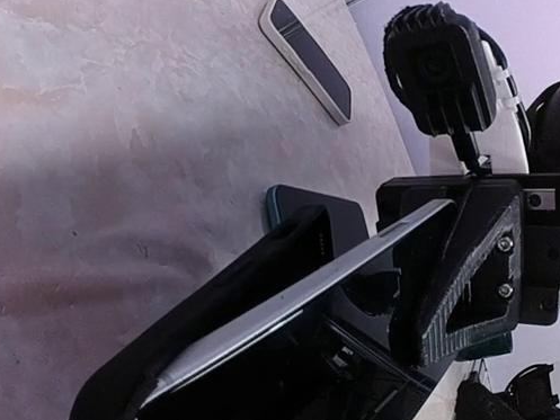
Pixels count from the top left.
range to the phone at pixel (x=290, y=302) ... 7.9 centimetres
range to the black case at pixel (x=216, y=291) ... 8.7 centimetres
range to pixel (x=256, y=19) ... 35.0 centimetres
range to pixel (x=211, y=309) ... 7.8 centimetres
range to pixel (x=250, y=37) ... 32.9 centimetres
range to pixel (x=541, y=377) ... 42.9 centimetres
